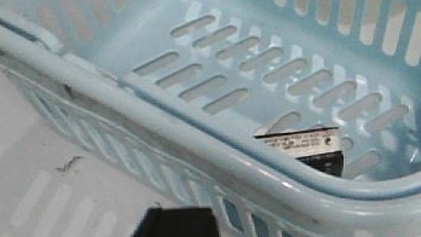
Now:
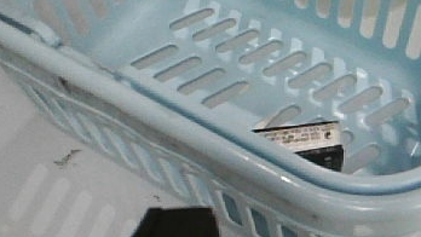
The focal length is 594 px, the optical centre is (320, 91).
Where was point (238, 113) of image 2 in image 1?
[239, 119]
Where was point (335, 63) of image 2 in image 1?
[335, 70]
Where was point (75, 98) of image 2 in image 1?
[79, 105]
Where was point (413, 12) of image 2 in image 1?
[412, 19]
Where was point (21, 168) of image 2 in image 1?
[22, 175]
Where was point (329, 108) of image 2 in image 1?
[329, 114]
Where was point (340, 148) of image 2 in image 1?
[340, 154]
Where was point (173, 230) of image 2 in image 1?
on the gripper
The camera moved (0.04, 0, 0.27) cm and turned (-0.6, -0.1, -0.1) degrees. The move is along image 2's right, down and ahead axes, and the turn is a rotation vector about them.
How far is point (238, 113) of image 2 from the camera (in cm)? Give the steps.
In image 1: (239, 119)
Lens distortion: small
Without the rotation = (239, 119) rotated by (0.6, 0.1, 0.1) degrees = (240, 113)
Shift in x = 240 - 238 = 2 px, too small to triangulate
Estimated depth ≈ 43.3 cm
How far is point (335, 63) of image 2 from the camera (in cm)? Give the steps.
In image 1: (335, 70)
Lens distortion: small
Without the rotation = (335, 70) rotated by (0.6, 0.1, 0.1) degrees = (336, 64)
Shift in x = 336 - 335 = 1 px, too small to triangulate
Estimated depth ≈ 46.3 cm
